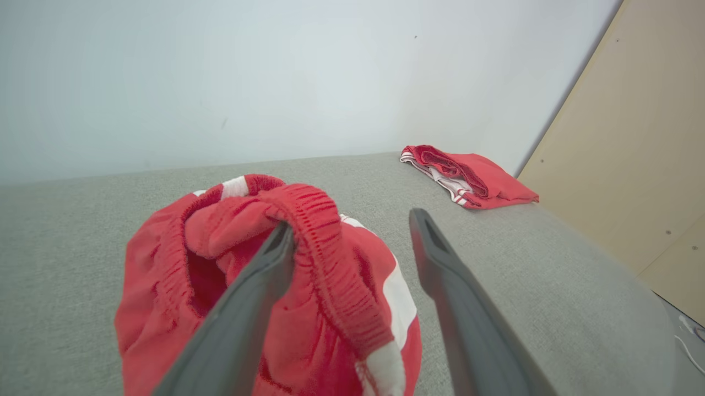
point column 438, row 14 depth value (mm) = 561
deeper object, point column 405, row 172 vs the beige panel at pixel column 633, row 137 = beige panel at pixel column 633, row 137
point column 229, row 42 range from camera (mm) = 402
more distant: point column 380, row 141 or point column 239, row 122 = point column 380, row 141
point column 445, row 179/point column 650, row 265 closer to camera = point column 445, row 179
